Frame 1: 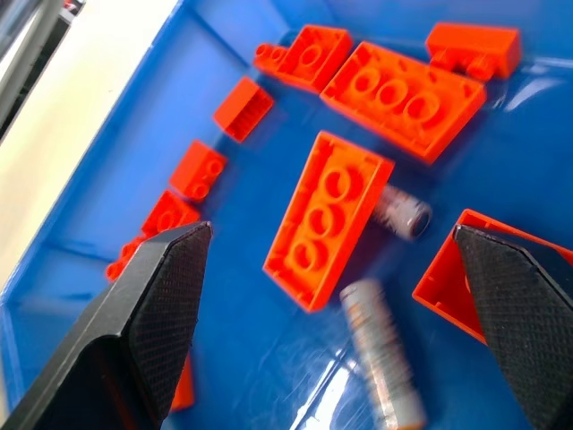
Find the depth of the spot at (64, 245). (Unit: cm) approximately 19.6 centimeters
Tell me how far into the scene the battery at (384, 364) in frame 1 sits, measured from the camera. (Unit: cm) approximately 11.1 centimeters
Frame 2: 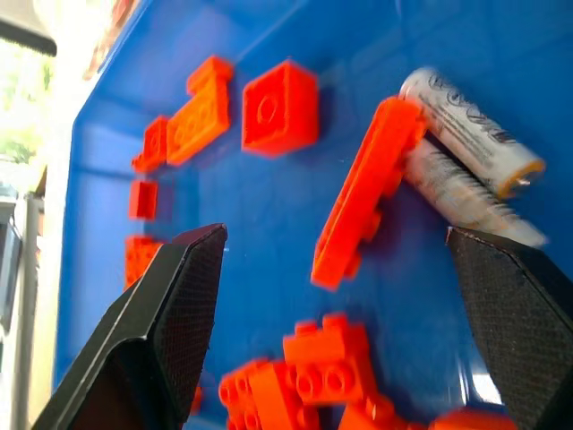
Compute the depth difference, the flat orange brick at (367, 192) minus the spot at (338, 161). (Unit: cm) approximately -3.2 centimeters
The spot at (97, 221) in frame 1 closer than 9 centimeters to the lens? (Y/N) N
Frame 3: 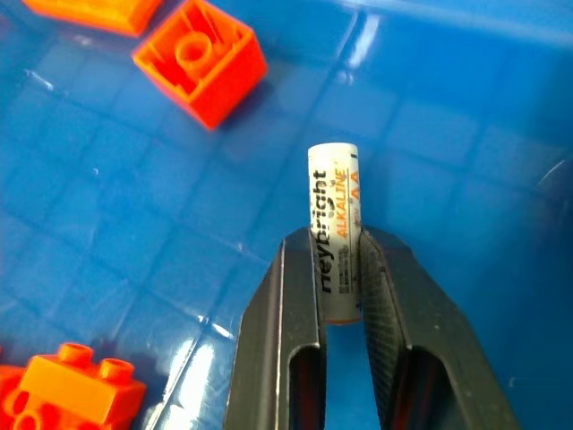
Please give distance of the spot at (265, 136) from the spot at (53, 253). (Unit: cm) approximately 9.3 centimeters
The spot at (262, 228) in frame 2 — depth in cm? approximately 18.7 centimeters
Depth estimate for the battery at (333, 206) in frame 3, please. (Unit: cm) approximately 9.3 centimeters
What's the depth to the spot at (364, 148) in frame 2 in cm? approximately 12.4 centimeters
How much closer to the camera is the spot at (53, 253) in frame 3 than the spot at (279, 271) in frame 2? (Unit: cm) 3.9 centimeters
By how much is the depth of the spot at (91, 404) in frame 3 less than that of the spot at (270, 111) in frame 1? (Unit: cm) 10.6 centimeters
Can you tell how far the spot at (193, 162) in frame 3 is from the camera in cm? approximately 13.2 centimeters
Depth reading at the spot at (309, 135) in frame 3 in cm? approximately 12.4 centimeters
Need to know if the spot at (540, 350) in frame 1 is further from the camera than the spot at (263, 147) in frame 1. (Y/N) N
